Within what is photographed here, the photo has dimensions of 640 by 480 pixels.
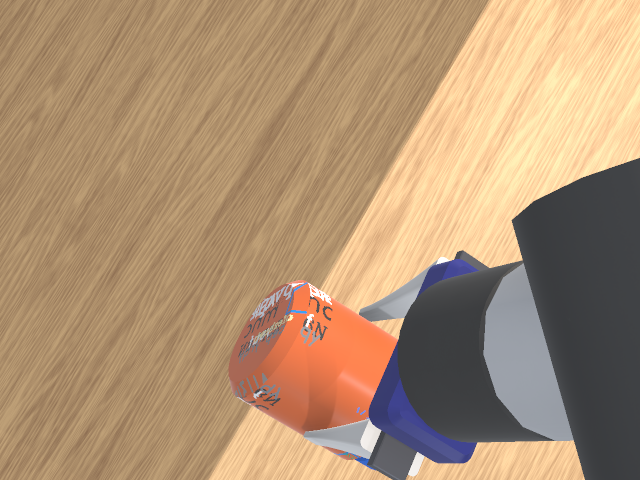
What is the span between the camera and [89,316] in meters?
1.896

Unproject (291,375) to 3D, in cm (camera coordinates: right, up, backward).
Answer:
(-1.5, -6.9, -60.7)

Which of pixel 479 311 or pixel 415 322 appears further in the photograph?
pixel 415 322

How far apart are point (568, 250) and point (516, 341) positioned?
0.059 metres

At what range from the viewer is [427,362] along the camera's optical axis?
49.9 centimetres

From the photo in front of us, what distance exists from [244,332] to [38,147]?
1390 mm

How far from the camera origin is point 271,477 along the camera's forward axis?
97.0 centimetres

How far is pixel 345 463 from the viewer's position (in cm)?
97.1

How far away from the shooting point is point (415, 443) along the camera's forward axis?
0.533 meters

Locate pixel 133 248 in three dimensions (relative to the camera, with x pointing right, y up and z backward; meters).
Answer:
(-0.300, -0.014, -1.922)

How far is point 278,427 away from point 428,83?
1103mm

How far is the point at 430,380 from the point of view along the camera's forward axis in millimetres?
499

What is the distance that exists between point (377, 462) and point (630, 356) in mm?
186

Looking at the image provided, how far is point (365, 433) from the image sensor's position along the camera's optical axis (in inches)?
21.47

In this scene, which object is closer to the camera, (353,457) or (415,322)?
(415,322)

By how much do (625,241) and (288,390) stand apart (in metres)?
0.265

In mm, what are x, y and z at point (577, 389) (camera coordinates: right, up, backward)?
(87, -50, -401)

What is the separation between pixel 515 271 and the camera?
0.471m

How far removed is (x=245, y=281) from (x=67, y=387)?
324mm

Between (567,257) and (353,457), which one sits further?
(353,457)

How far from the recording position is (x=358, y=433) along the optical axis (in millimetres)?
552

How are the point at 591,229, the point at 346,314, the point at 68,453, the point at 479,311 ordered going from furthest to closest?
the point at 68,453
the point at 346,314
the point at 479,311
the point at 591,229

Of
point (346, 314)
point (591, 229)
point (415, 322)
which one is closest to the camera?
point (591, 229)
